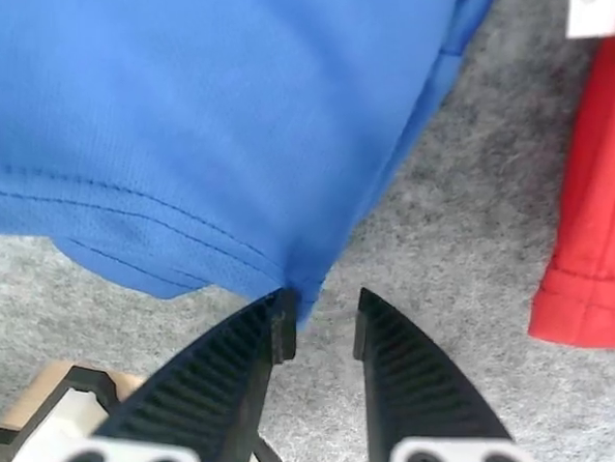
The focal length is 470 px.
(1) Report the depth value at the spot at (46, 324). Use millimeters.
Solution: About 172 millimeters
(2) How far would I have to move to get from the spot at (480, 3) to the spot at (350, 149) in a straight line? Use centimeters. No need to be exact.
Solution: About 4 centimeters
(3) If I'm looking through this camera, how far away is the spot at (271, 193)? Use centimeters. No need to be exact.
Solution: About 13 centimeters
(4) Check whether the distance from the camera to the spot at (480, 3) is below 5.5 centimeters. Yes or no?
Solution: No
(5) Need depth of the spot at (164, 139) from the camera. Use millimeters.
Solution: About 126 millimeters
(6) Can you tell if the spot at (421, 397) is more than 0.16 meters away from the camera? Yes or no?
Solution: No
